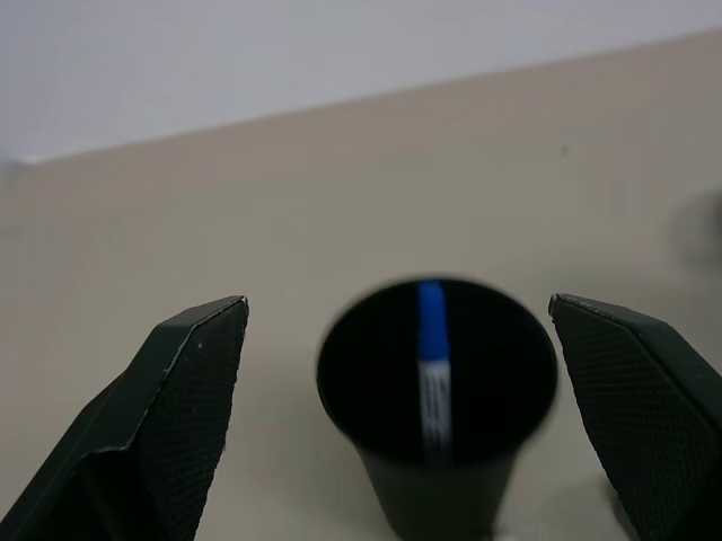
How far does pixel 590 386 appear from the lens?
87mm

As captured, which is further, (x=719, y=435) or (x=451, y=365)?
(x=451, y=365)

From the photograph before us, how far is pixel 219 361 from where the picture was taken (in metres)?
0.085

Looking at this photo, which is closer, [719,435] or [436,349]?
[719,435]

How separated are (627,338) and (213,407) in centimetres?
7.3

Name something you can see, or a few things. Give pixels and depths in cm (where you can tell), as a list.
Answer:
- blue marker [429, 349]: 16.6 cm
- cup [502, 389]

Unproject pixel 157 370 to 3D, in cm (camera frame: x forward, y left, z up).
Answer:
(6.5, 3.0, -1.5)

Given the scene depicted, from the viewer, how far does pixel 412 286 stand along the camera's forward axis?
0.608ft

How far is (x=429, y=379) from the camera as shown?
0.551ft

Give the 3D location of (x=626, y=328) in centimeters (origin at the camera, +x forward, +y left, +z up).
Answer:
(7.5, -4.5, -1.0)

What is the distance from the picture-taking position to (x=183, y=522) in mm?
67

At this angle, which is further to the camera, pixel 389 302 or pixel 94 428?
pixel 389 302

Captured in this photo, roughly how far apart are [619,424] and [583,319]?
0.84 inches

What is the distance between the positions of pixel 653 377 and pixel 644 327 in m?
0.010

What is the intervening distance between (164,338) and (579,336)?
80 mm

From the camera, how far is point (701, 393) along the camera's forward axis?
6.1 cm

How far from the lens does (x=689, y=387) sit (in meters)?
0.062

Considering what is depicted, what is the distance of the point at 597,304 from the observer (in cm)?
9.0
